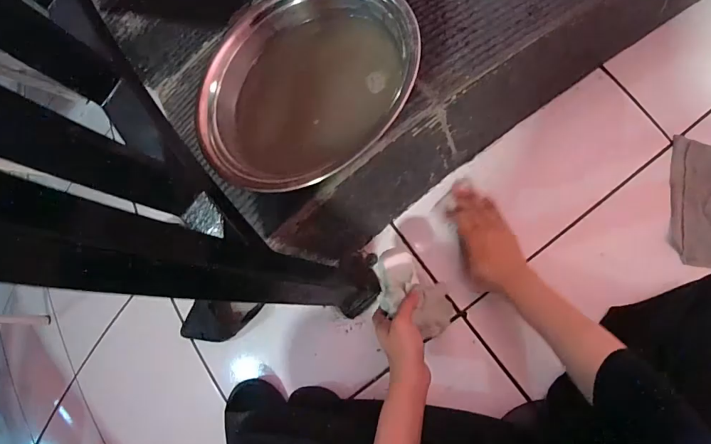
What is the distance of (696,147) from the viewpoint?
48.5cm

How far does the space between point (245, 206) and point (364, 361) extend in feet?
0.929

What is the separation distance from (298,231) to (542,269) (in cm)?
31.2

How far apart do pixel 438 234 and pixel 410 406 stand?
249 millimetres

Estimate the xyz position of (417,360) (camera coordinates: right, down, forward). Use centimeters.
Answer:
(6.2, 14.7, 44.8)

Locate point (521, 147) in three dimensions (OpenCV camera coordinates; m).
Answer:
(0.228, -0.108, 0.581)

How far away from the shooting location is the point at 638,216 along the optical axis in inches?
19.80

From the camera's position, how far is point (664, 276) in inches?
18.56

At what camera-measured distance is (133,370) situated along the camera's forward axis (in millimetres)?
719

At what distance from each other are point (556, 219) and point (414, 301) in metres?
0.220

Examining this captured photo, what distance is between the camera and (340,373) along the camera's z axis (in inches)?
23.98

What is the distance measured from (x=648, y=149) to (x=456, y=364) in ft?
1.348

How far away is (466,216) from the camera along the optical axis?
0.556 meters

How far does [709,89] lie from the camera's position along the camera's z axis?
1.613 feet

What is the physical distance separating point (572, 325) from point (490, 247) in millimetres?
153

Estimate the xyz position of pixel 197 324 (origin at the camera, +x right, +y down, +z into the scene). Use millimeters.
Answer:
(-263, 155, 668)

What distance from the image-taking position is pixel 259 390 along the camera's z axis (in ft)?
2.093

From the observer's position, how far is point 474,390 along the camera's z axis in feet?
1.758
